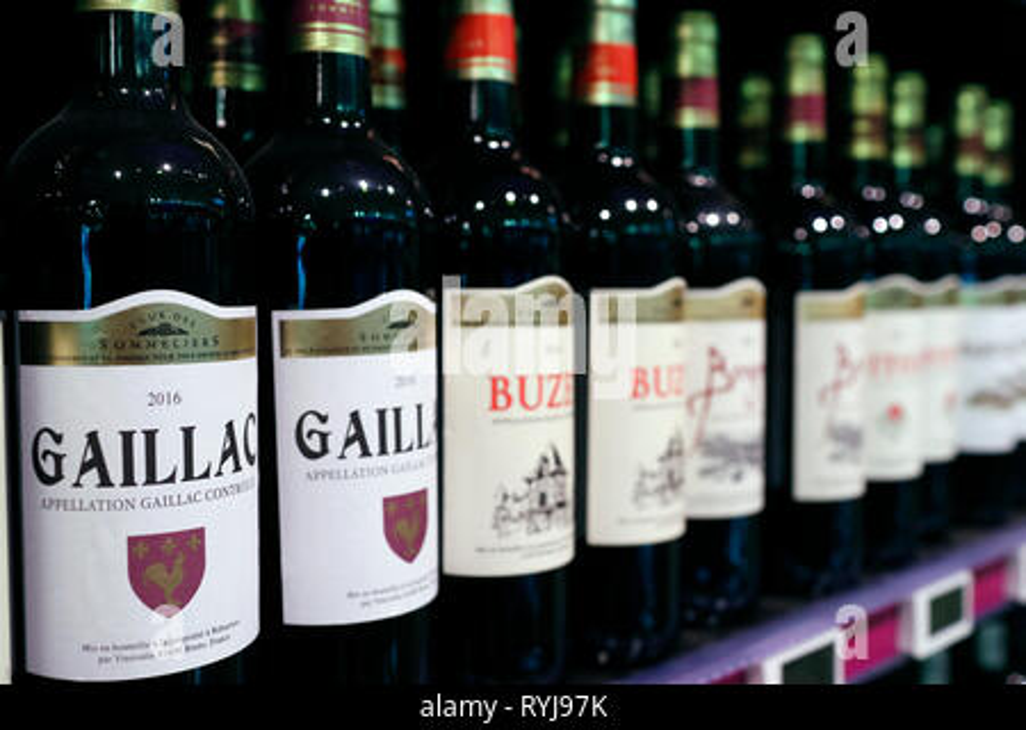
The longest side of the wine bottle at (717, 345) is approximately 11 in.
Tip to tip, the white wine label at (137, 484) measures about 5 in.
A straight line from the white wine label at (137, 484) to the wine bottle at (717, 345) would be 12 in long.
